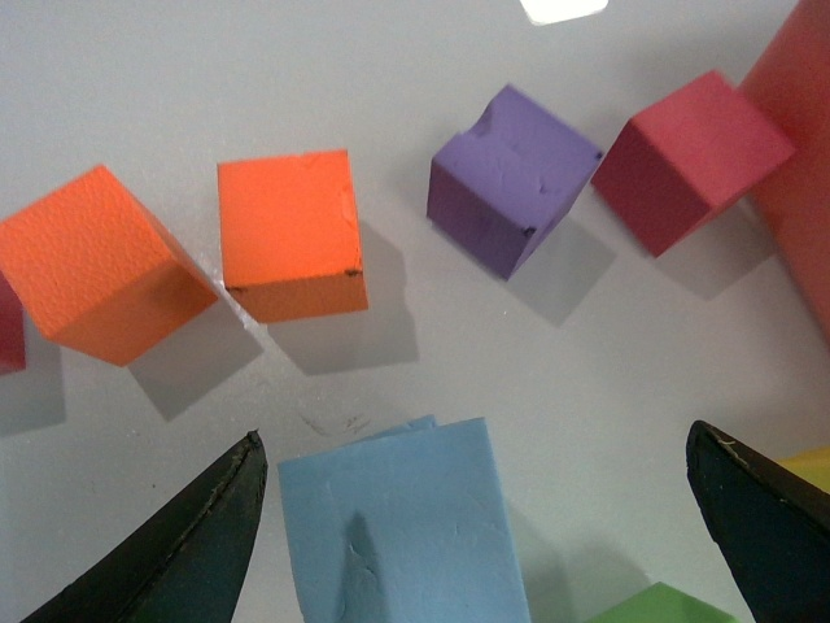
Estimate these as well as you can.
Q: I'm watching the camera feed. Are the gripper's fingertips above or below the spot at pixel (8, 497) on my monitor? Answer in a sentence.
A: In the 2D image, the gripper's fingertips are above the spot at pixel (8, 497).
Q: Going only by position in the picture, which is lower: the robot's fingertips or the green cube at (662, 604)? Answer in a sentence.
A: The green cube at (662, 604) is lower in the picture.
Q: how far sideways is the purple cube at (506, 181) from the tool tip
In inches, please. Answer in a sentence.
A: The lateral offset of the purple cube at (506, 181) from the gripper fingertips is 1.3 in to the right.
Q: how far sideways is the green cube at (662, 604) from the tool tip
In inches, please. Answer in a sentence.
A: The lateral offset of the green cube at (662, 604) from the gripper fingertips is 3.7 in to the right.
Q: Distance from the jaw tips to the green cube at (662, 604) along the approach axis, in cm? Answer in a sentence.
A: The remaining forward travel before the fingers are even with the green cube at (662, 604) is 4.8 cm.
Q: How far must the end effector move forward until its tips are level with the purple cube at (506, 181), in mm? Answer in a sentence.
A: Measured along the approach axis, the fingertips are short of the purple cube at (506, 181) by 152 mm.
